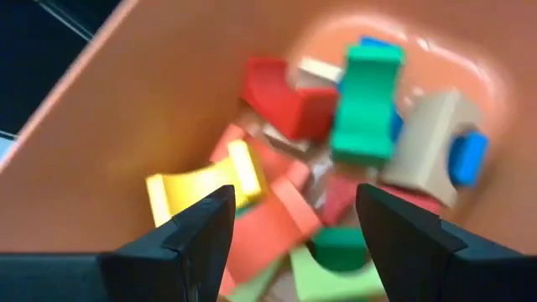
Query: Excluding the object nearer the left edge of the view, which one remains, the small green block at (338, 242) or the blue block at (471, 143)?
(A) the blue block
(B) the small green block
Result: A
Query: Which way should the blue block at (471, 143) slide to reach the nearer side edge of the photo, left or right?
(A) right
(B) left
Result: A
